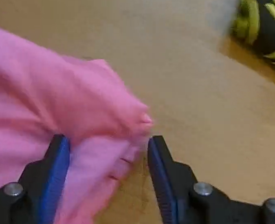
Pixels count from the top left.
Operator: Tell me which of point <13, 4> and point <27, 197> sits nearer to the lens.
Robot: point <27, 197>
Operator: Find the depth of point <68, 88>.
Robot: 4.7 inches
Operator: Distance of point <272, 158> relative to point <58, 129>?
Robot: 4.9 inches
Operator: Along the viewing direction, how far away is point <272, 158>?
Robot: 5.4 inches
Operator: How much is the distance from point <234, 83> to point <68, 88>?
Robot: 3.7 inches
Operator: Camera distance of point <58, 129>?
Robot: 4.9 inches
